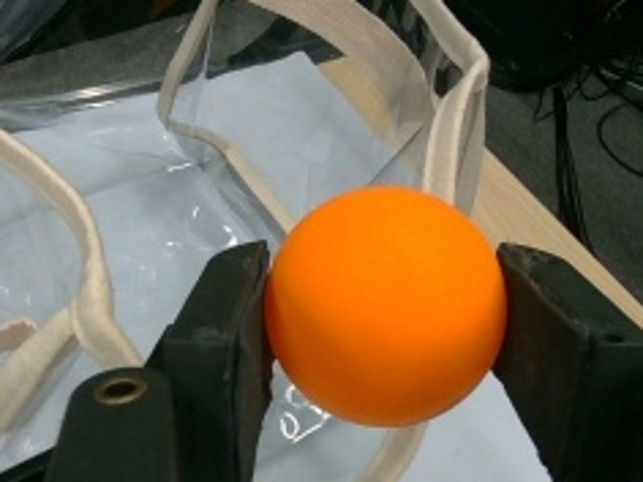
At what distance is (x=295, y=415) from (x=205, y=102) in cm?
24.6

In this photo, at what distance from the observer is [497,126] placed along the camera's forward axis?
1494 millimetres

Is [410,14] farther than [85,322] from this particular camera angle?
Yes

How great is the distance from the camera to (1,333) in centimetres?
16.7

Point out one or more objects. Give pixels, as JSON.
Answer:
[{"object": "orange ball", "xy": [385, 306]}]

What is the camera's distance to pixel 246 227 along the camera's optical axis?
1.272 feet

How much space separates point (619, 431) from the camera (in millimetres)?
69

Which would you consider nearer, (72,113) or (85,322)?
(85,322)

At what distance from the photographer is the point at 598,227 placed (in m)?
1.347

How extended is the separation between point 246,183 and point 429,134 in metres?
0.231

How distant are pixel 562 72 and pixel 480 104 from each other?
1.558 meters

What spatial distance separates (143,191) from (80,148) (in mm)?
52

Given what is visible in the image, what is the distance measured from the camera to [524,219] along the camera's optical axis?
463 mm

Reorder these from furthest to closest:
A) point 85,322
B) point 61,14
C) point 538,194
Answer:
1. point 538,194
2. point 61,14
3. point 85,322

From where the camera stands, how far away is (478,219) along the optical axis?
17.87 inches

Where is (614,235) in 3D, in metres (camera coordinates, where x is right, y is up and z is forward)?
(0.672, 0.012, 1.341)

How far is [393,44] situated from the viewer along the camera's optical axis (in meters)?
0.280

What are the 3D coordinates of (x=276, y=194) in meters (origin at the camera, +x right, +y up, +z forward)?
(-0.030, 0.031, 0.406)
